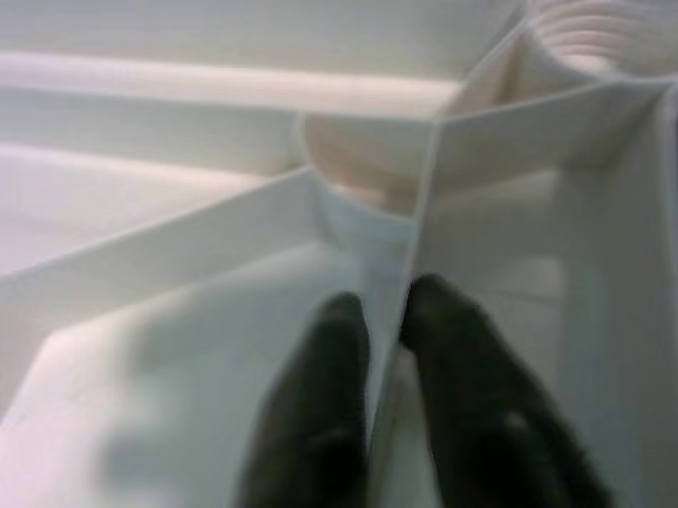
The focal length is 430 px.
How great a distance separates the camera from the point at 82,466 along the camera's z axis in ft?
0.36

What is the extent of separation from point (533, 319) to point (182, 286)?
9.8 cm

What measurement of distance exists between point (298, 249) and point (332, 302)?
0.04 meters

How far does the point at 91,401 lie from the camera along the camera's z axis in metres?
0.12

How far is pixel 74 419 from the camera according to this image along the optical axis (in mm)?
119

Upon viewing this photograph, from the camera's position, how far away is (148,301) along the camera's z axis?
0.421 feet

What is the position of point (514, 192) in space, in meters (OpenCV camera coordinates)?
(0.047, -0.017, 0.119)

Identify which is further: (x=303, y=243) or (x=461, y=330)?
(x=303, y=243)

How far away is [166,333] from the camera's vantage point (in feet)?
0.41

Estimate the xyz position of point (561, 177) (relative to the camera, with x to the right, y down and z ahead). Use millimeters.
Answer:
(60, -21, 118)

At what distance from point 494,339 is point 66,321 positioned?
124 mm

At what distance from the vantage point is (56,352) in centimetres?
12.9

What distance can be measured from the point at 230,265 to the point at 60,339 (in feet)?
0.19

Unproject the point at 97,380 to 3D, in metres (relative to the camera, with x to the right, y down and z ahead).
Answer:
(-0.072, 0.037, 0.125)

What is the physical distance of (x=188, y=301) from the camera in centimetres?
12.7

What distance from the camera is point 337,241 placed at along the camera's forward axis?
4.77 inches

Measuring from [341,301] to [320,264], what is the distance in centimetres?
3.4

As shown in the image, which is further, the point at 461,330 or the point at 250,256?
the point at 250,256

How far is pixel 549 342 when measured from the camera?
10.2cm
